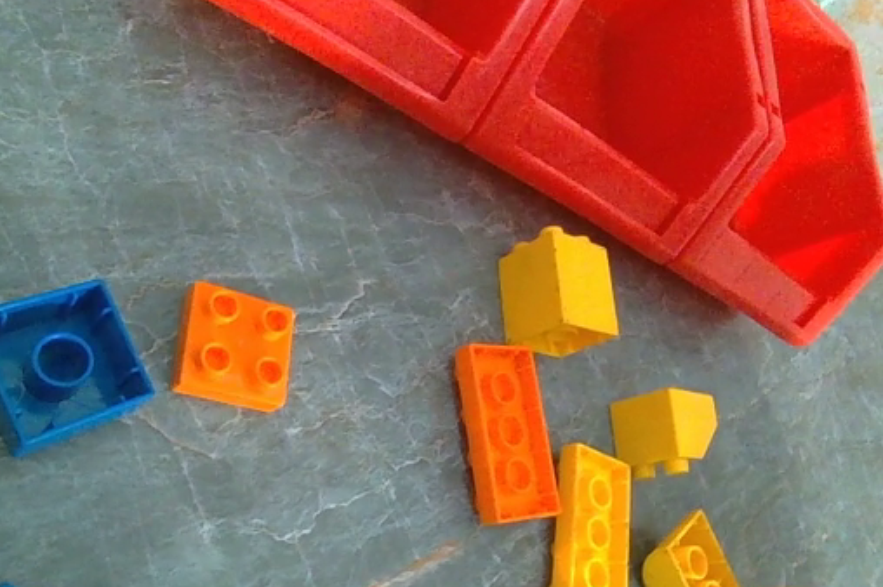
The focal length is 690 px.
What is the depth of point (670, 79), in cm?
33.2
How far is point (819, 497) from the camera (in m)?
0.395
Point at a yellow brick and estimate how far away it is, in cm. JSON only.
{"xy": [555, 277], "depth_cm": 25.7}
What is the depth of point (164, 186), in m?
0.208
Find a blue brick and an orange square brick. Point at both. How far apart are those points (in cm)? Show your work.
Blue brick: at (58, 365), depth ≈ 16.4 cm
Orange square brick: at (235, 334), depth ≈ 19.7 cm
Gap across the image ≈ 3.7 cm
Depth gap = 19.7 − 16.4 = 3.3 cm
Distance = √(gap across the image² + depth gap²) = √(3.7² + 3.3²) = 5.0 cm
